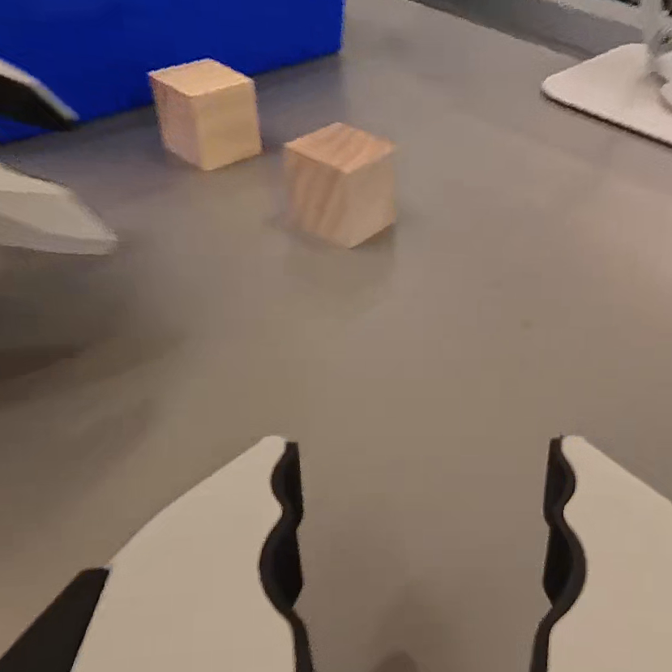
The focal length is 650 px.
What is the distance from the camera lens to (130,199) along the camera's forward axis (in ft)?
1.26

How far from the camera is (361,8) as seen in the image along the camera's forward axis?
65.4cm

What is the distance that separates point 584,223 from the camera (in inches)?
14.61

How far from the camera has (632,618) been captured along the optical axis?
7.3 centimetres

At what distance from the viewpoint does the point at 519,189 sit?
40.1 cm

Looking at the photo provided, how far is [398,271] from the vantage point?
33.3cm

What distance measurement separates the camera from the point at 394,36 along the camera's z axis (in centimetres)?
60.2

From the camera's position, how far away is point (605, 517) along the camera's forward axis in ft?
0.30

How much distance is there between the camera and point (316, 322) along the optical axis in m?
0.30
